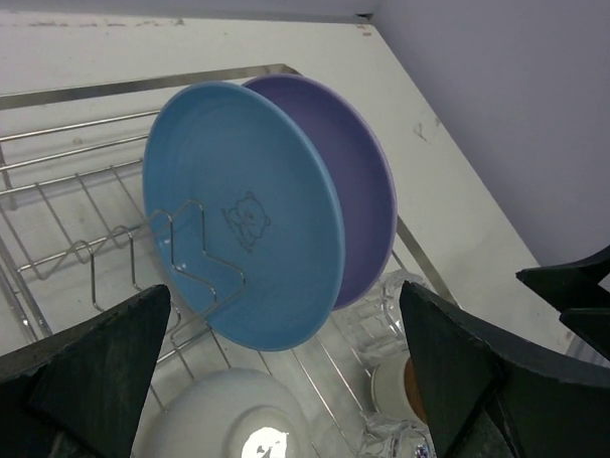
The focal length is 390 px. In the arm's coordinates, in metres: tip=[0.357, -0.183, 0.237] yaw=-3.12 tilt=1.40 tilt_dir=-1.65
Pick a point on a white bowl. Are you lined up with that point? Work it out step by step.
White bowl: pixel (239, 413)
Going straight down, the gripper lands at: (163, 373)
Offset right in the picture ≈ 0.036 m
Offset up in the picture ≈ -0.034 m
Picture right, in the arm's axes = (cos(yaw), sin(yaw)) = (cos(-3.12), sin(-3.12)) = (-1.000, -0.022)
Picture up, in the arm's axes = (-sin(yaw), cos(yaw)) = (0.022, -1.000)
Move = offset right × picture right + offset up × picture up = 0.036 × (-1.000, -0.022) + (-0.034) × (0.022, -1.000) = (-0.037, 0.033) m
Target = tip + move = (0.357, -0.183) + (-0.037, 0.033) = (0.320, -0.150) m
Distance to move = √((-0.037)² + 0.033²) = 0.050 m
Lined up (within 0.02 m)? 0.050 ≥ 0.02, so no
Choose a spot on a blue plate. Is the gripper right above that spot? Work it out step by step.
Blue plate: pixel (225, 150)
Going straight down, the gripper lands at: (163, 373)
Offset right in the picture ≈ -0.005 m, after correcting for the viewing angle (in raw pixels, the point is right of the landing spot)
Offset up in the picture ≈ 0.138 m
Picture right, in the arm's axes = (cos(yaw), sin(yaw)) = (cos(-3.12), sin(-3.12)) = (-1.000, -0.022)
Picture up, in the arm's axes = (-sin(yaw), cos(yaw)) = (0.022, -1.000)
Move = offset right × picture right + offset up × picture up = -0.005 × (-1.000, -0.022) + 0.138 × (0.022, -1.000) = (0.008, -0.138) m
Target = tip + move = (0.357, -0.183) + (0.008, -0.138) = (0.365, -0.321) m
Distance to move = √(0.008² + (-0.138)²) = 0.138 m
Lined up (within 0.02 m)? 0.138 ≥ 0.02, so no
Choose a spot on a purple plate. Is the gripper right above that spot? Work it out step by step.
Purple plate: pixel (350, 151)
Going straight down, the gripper lands at: (163, 373)
Offset right in the picture ≈ 0.071 m
Offset up in the picture ≈ 0.131 m
Picture right, in the arm's axes = (cos(yaw), sin(yaw)) = (cos(-3.12), sin(-3.12)) = (-1.000, -0.022)
Picture up, in the arm's axes = (-sin(yaw), cos(yaw)) = (0.022, -1.000)
Move = offset right × picture right + offset up × picture up = 0.071 × (-1.000, -0.022) + 0.131 × (0.022, -1.000) = (-0.068, -0.133) m
Target = tip + move = (0.357, -0.183) + (-0.068, -0.133) = (0.289, -0.316) m
Distance to move = √((-0.068)² + (-0.133)²) = 0.149 m
Lined up (within 0.02 m)? 0.149 ≥ 0.02, so no
